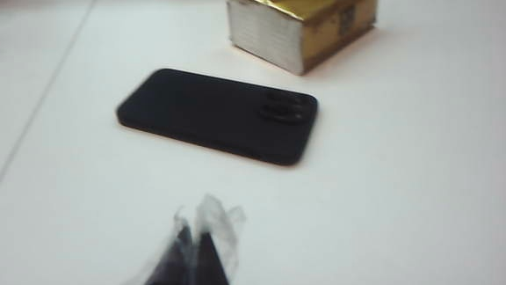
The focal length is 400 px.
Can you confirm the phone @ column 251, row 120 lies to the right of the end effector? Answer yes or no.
Yes.
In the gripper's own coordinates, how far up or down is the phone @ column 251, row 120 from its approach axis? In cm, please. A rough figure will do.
You'd move 10 centimetres down.
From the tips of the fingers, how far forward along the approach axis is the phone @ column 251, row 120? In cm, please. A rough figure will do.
About 20 centimetres along the axis.
